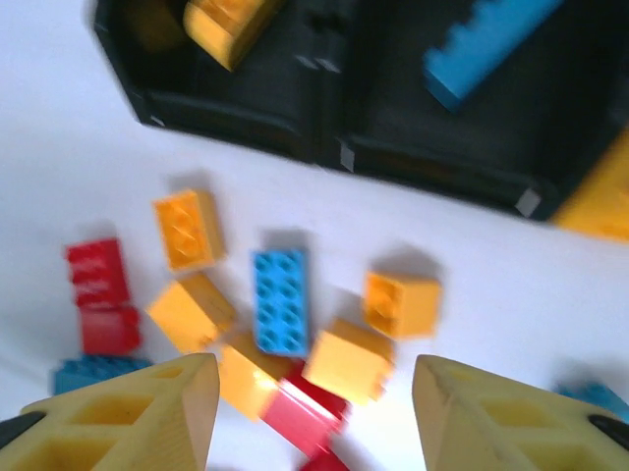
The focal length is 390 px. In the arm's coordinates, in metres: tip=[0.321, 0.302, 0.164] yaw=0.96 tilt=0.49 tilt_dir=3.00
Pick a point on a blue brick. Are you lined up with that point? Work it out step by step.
Blue brick: pixel (280, 269)
Spot straight below the gripper: (371, 284)
Error right in the picture ≈ -0.053 m
Error up in the picture ≈ 0.009 m
Picture right, in the arm's axes = (cos(yaw), sin(yaw)) = (cos(0.96), sin(0.96)) = (0.574, 0.819)
Picture up, in the arm's axes = (-sin(yaw), cos(yaw)) = (-0.819, 0.574)
Move = error right · picture right + error up · picture up = -0.053 · (0.574, 0.819) + 0.009 · (-0.819, 0.574) = (-0.038, -0.038) m
New position = tip + move = (0.321, 0.302) + (-0.038, -0.038) = (0.283, 0.264) m
Length of the move = √((-0.038)² + (-0.038)²) = 0.054 m
Lined up (within 0.02 m)? 0.054 ≥ 0.02, so no
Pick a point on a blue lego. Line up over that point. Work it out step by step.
Blue lego: pixel (479, 46)
Spot straight below the gripper: (371, 284)
Error right in the picture ≈ 0.053 m
Error up in the picture ≈ 0.123 m
Picture right, in the arm's axes = (cos(yaw), sin(yaw)) = (cos(0.96), sin(0.96)) = (0.574, 0.819)
Picture up, in the arm's axes = (-sin(yaw), cos(yaw)) = (-0.819, 0.574)
Move = error right · picture right + error up · picture up = 0.053 · (0.574, 0.819) + 0.123 · (-0.819, 0.574) = (-0.070, 0.114) m
New position = tip + move = (0.321, 0.302) + (-0.070, 0.114) = (0.251, 0.416) m
Length of the move = √((-0.070)² + 0.114²) = 0.134 m
Lined up before the move (within 0.02 m)? 0.134 ≥ 0.02, so no
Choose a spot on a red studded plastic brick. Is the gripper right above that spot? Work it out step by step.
Red studded plastic brick: pixel (305, 412)
Spot straight below the gripper: (371, 284)
Error right in the picture ≈ -0.036 m
Error up in the picture ≈ -0.073 m
Picture right, in the arm's axes = (cos(yaw), sin(yaw)) = (cos(0.96), sin(0.96)) = (0.574, 0.819)
Picture up, in the arm's axes = (-sin(yaw), cos(yaw)) = (-0.819, 0.574)
Move = error right · picture right + error up · picture up = -0.036 · (0.574, 0.819) + (-0.073) · (-0.819, 0.574) = (0.039, -0.071) m
New position = tip + move = (0.321, 0.302) + (0.039, -0.071) = (0.360, 0.231) m
Length of the move = √(0.039² + (-0.071)²) = 0.081 m
Lined up (within 0.02 m)? 0.081 ≥ 0.02, so no
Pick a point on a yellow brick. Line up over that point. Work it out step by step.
Yellow brick: pixel (191, 311)
Spot straight below the gripper: (371, 284)
Error right in the picture ≈ -0.108 m
Error up in the picture ≈ -0.018 m
Picture right, in the arm's axes = (cos(yaw), sin(yaw)) = (cos(0.96), sin(0.96)) = (0.574, 0.819)
Picture up, in the arm's axes = (-sin(yaw), cos(yaw)) = (-0.819, 0.574)
Move = error right · picture right + error up · picture up = -0.108 · (0.574, 0.819) + (-0.018) · (-0.819, 0.574) = (-0.047, -0.099) m
New position = tip + move = (0.321, 0.302) + (-0.047, -0.099) = (0.274, 0.203) m
Length of the move = √((-0.047)² + (-0.099)²) = 0.110 m
Lined up before the move (within 0.02 m)? 0.110 ≥ 0.02, so no
